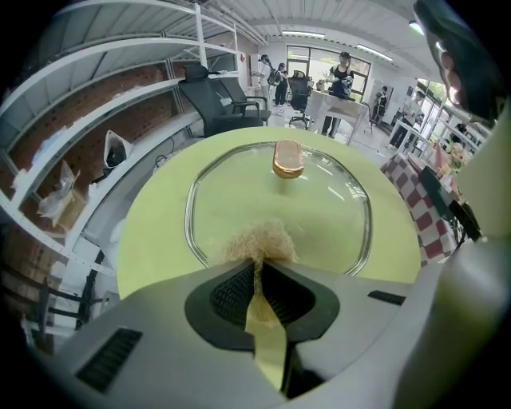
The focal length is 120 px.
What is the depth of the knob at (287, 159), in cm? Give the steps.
Physical size ~ 3.6 cm
Opposite edges: (273, 159), (303, 159)
Size in pixels = 303 - 273 = 30 px
Distance = focal length * physical size / size in pixels = 120 * 3.6 / 30 = 14.4 cm
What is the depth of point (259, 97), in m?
1.550
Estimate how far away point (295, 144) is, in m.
0.156
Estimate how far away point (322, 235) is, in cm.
15.3
